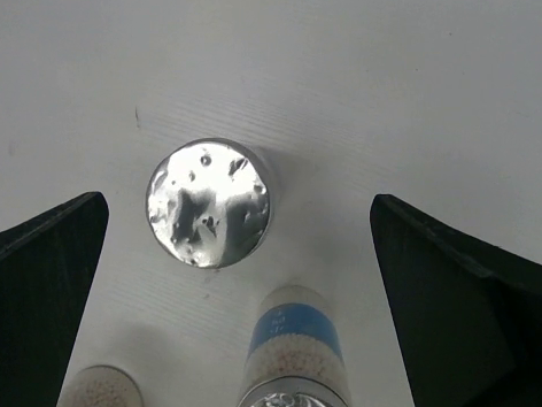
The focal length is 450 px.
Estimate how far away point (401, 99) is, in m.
0.34
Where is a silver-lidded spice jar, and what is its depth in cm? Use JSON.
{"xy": [294, 370], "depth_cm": 21.0}
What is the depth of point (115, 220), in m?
0.35
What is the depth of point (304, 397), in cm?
19.4
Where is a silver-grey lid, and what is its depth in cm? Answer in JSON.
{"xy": [286, 397], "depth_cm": 19.4}
